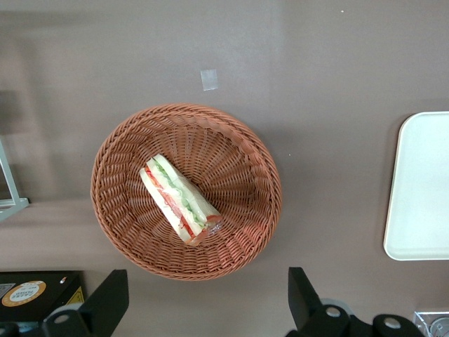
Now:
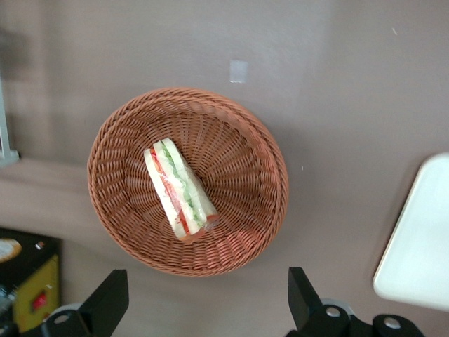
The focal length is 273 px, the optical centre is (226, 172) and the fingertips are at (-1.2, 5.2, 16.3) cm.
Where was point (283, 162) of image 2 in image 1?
[267, 152]
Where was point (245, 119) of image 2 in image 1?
[223, 121]
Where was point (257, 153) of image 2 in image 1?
[243, 150]
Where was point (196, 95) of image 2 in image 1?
[174, 109]
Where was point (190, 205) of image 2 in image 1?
[189, 209]
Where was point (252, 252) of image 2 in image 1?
[260, 243]
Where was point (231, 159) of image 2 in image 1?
[221, 160]
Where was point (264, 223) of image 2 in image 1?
[264, 214]
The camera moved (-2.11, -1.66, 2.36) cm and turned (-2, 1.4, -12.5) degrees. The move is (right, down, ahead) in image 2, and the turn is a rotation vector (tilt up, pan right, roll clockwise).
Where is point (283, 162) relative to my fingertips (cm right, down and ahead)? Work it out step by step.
Same point in image 1: (267, 152)
Lens distortion: small
With the camera's turn undone = (267, 152) rotated by (2, -1.4, 12.5) degrees = (265, 151)
Disparity in x = 265 - 283 = -18 px
Pixels from centre = 265 - 226 = 39 px
Depth = (focal length * move right - pixels from centre * move ahead) / disparity = (273 * (-2.11) - 39 * 2.36) / (-18) = (-576.03 - 92.04) / (-18) = -668.07 / (-18) = 37.1 cm
Right of the camera = (x - centre x) * depth / focal length = (283 - 226) * 37.1 / 273 = 7.7 cm
Down from the camera = (y - centre y) * depth / focal length = (162 - 172) * 37.1 / 273 = -1.4 cm
From the fingertips = (right, down, depth) - fingertips = (7.7, -1.4, 37.1) - (-1.2, 5.2, 16.3) = (8.9, -6.6, 20.8) cm
Would the fingertips close on that exact spot? no
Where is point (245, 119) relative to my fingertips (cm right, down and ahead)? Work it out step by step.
Same point in image 1: (223, 121)
Lens distortion: small
With the camera's turn undone = (223, 121) rotated by (2, -1.4, 12.5) degrees = (229, 111)
Disparity in x = 229 - 245 = -16 px
Pixels from centre = 229 - 226 = 3 px
Depth = (focal length * move right - pixels from centre * move ahead) / disparity = (273 * (-2.11) - 3 * 2.36) / (-16) = (-576.03 - 7.08) / (-16) = -583.11 / (-16) = 36.4 cm
Right of the camera = (x - centre x) * depth / focal length = (245 - 226) * 36.4 / 273 = 2.5 cm
Down from the camera = (y - centre y) * depth / focal length = (119 - 172) * 36.4 / 273 = -7.1 cm
From the fingertips = (right, down, depth) - fingertips = (2.5, -7.1, 36.4) - (-1.2, 5.2, 16.3) = (3.7, -12.3, 20.1) cm
Would the fingertips close on that exact spot? no
